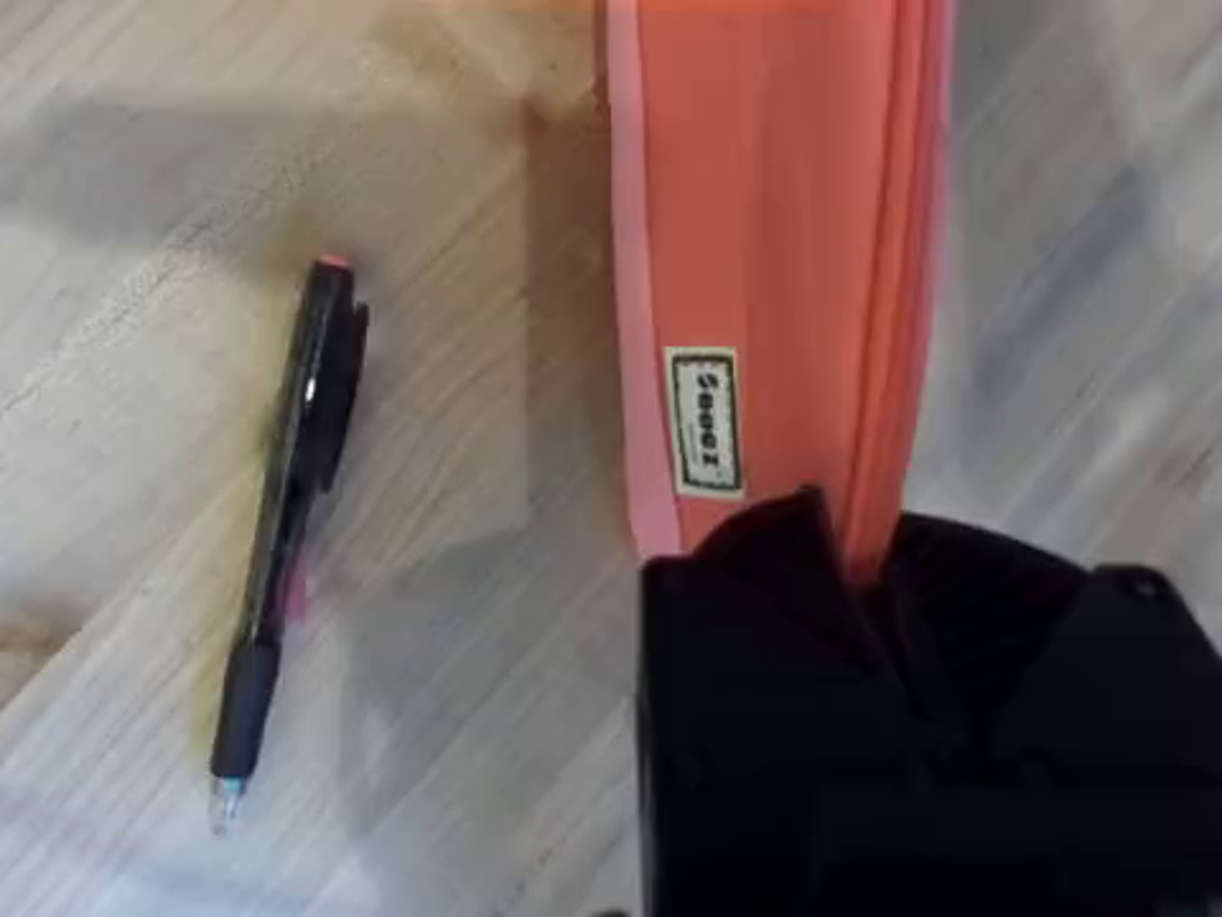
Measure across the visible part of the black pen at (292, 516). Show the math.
True size ≈ 14.0 cm
Endpoints: (230, 816), (345, 265)
Apparent size = √((345 − 230)² + (816 − 265)²) = 563 px
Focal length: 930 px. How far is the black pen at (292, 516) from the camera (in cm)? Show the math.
Depth = focal length × true size ÷ apparent size = 930 × 14.0 ÷ 563 = 23.1 cm
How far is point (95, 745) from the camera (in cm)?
22.4
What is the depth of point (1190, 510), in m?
0.344
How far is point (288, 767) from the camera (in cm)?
24.1
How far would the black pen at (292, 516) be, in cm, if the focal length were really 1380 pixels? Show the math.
Depth = focal length × true size ÷ apparent size = 1380 × 14.0 ÷ 563 = 34.3 cm
